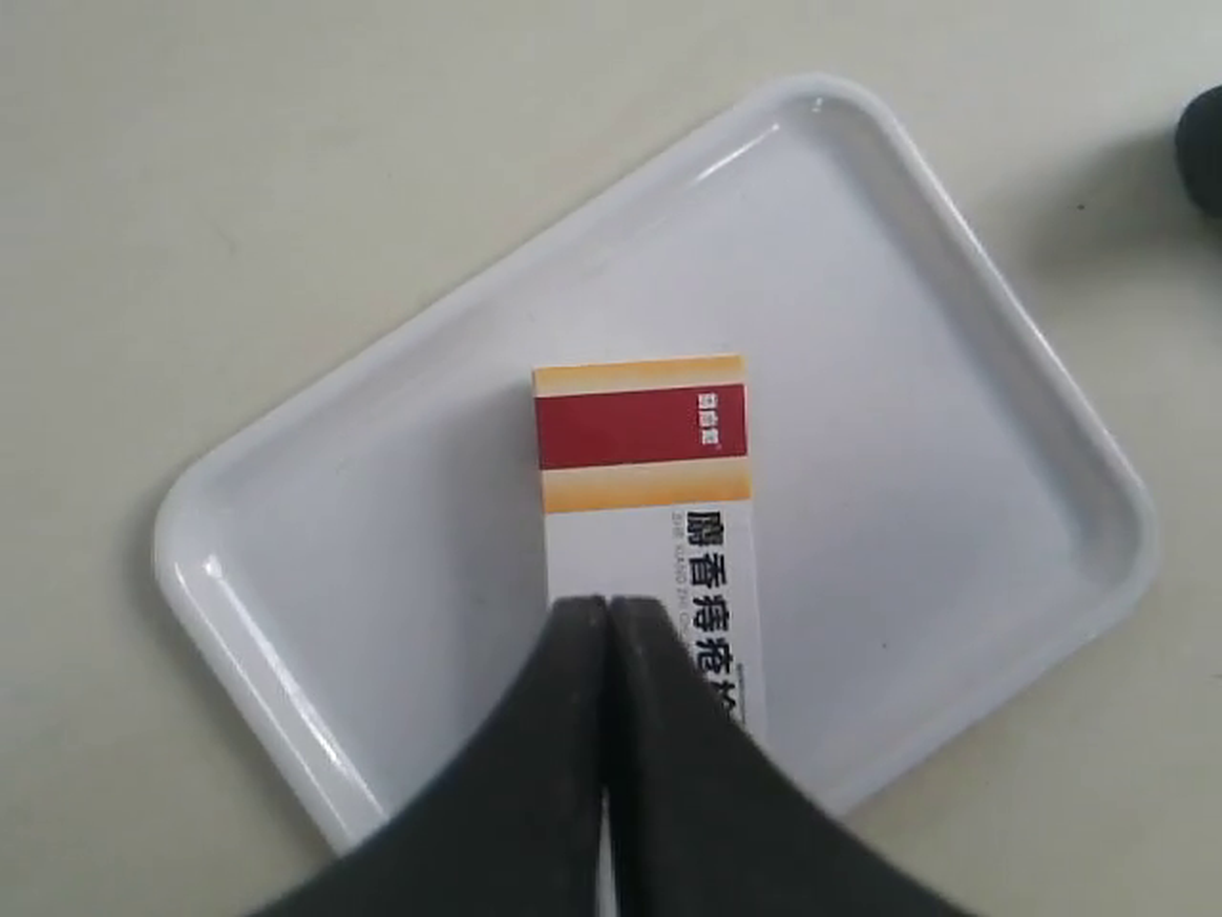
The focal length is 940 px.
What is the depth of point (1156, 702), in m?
0.30
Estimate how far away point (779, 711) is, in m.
0.29
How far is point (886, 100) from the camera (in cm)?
29.8
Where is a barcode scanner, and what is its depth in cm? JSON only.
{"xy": [1198, 134], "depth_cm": 28.5}
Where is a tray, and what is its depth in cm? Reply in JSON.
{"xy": [957, 524], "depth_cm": 29.4}
